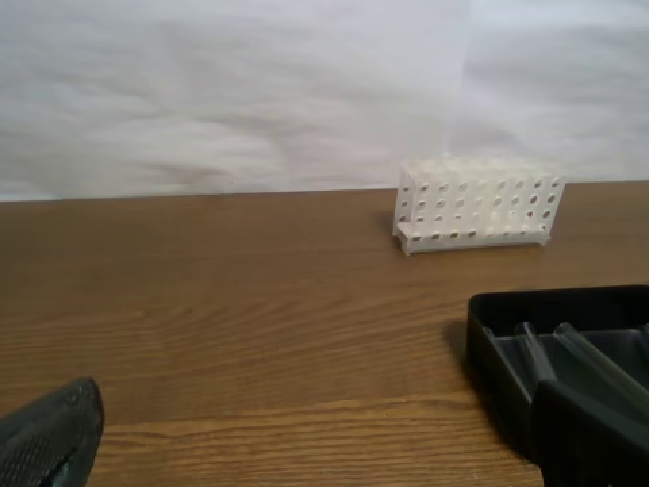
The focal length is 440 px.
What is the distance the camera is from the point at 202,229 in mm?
529

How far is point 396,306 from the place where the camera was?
41.3 centimetres

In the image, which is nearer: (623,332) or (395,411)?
(395,411)

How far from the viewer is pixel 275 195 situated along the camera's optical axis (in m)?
0.626

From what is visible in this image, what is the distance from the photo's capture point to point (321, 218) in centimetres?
56.5

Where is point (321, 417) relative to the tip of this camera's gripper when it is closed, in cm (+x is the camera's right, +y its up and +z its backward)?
(0.0, -8.3, -20.3)

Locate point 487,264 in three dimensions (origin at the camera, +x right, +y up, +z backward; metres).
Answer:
(0.178, -0.023, -0.482)

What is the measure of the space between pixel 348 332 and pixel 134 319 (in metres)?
0.188

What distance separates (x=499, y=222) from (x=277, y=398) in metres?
0.324

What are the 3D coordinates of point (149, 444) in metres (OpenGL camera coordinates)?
(-0.112, -0.129, -0.276)

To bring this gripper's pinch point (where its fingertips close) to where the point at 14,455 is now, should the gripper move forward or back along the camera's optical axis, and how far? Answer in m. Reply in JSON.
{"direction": "back", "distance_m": 0.027}

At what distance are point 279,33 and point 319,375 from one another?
412 millimetres

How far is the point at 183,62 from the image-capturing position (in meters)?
0.533

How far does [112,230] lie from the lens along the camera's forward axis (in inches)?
20.54

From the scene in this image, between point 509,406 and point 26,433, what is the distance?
0.963 ft

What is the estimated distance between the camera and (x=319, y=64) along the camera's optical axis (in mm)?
558

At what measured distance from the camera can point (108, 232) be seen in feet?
1.700

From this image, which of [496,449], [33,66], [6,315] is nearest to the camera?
[496,449]

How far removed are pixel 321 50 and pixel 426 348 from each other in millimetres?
388

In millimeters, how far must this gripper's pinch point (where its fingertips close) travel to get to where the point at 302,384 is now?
239

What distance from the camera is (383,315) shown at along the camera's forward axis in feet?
1.312

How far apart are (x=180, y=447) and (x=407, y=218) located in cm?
31.9

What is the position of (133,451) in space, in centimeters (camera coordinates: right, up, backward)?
(-12.1, -13.1, -27.1)

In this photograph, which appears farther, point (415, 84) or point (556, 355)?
point (415, 84)

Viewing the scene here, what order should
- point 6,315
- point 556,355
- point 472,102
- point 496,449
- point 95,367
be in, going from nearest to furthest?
point 496,449 → point 95,367 → point 556,355 → point 6,315 → point 472,102

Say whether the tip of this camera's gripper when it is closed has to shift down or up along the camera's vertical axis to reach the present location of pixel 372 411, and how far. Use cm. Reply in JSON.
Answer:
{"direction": "down", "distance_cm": 8.2}
